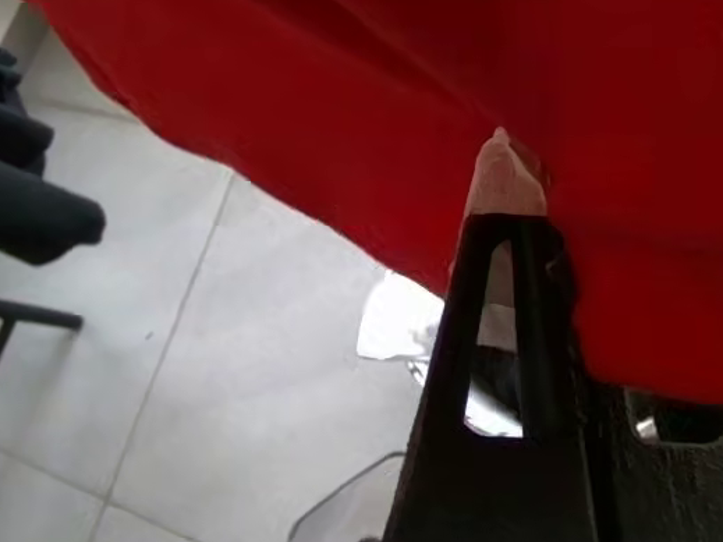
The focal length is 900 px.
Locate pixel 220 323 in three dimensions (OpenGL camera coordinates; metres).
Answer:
(-0.210, -0.080, -1.461)

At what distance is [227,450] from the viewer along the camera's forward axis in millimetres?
1391

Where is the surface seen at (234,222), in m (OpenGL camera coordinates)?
(-0.196, 0.081, -1.499)

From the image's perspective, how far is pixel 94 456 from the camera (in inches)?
60.22

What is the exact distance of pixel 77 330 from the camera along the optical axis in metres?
1.624

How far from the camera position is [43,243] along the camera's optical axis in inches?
36.85

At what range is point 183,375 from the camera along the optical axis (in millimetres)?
1476

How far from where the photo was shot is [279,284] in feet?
4.655

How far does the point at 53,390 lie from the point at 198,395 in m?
0.317

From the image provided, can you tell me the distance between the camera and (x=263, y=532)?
132.2cm

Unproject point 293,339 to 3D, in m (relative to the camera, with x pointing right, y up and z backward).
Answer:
(-0.093, -0.099, -1.380)

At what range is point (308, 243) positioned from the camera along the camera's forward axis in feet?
4.627

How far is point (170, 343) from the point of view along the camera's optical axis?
1.507m
